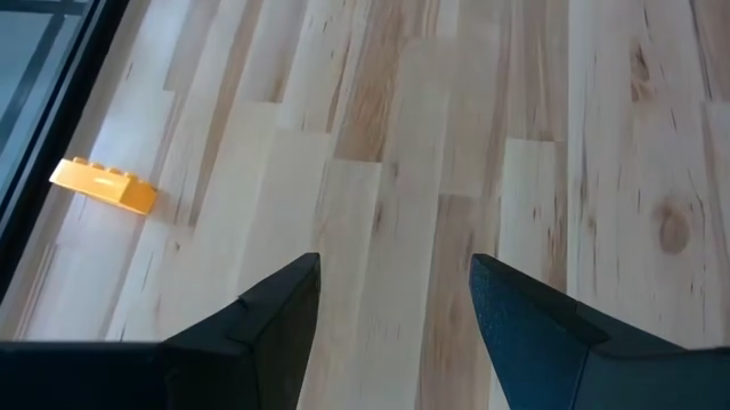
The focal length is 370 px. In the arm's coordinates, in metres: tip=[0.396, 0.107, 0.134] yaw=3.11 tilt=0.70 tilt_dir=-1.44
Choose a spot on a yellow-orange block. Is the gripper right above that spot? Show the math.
Yellow-orange block: at (112, 186)
Where the gripper would land: (414, 309)
Gap right in the picture ≈ -0.212 m
Gap up in the picture ≈ 0.086 m
Picture right, in the arm's axes = (cos(yaw), sin(yaw)) = (cos(3.11), sin(3.11)) = (-1.000, 0.032)
Picture up, in the arm's axes = (-sin(yaw), cos(yaw)) = (-0.032, -1.000)
Move = gap right * picture right + gap up * picture up = -0.212 * (-1.000, 0.032) + 0.086 * (-0.032, -1.000) = (0.209, -0.093) m
Target = tip + move = (0.396, 0.107) + (0.209, -0.093) = (0.605, 0.014) m
Distance to move = sqrt(0.209^2 + (-0.093)^2) = 0.229 m
Lined up (within 0.02 m)? 0.229 >= 0.02, so no
